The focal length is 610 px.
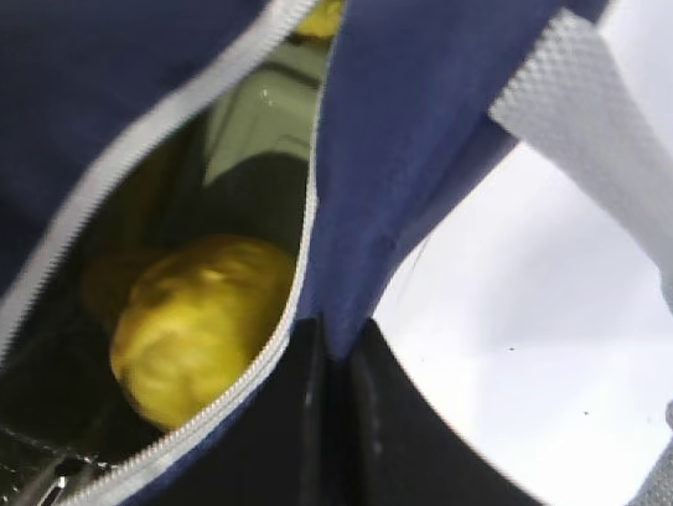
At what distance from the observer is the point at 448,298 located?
0.339 meters

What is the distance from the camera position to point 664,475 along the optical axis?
1.075ft

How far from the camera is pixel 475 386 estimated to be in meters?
0.340

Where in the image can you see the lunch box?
[265, 123]

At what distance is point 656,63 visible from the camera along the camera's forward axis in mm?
320

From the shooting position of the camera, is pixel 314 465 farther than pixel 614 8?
No

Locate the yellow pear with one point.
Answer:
[195,320]

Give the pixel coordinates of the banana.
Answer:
[319,15]

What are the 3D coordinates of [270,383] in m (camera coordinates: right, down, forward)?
(-0.010, 0.020, 0.092)

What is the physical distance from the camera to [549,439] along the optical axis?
13.22 inches

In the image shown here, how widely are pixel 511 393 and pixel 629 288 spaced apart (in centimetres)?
8.4

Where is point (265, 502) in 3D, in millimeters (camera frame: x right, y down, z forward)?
(-7, 26, 64)

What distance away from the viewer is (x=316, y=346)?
0.103 metres

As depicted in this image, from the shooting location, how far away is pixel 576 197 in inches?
12.90

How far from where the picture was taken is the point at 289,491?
6.6 centimetres

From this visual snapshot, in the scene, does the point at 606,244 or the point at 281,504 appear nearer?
the point at 281,504

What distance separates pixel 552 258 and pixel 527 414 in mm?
86

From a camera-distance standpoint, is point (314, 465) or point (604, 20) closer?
point (314, 465)

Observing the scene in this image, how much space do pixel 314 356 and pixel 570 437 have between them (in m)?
0.281

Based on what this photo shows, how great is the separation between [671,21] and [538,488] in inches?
10.21
